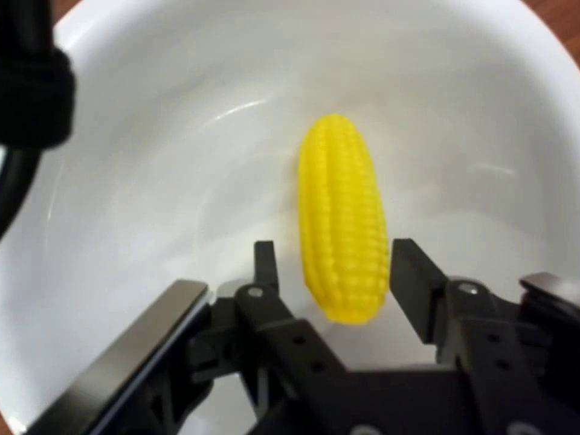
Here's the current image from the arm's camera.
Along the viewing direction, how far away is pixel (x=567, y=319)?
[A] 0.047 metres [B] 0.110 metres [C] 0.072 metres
B
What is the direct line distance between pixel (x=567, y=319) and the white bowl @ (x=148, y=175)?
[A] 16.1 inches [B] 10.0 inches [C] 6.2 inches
C
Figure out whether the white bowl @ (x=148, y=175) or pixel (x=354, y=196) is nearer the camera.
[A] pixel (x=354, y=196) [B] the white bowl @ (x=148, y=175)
A
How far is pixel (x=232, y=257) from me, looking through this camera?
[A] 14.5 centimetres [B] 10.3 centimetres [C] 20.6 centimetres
C
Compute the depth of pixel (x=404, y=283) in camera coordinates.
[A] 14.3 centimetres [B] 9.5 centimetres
A
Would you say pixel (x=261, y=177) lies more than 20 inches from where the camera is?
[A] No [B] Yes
A
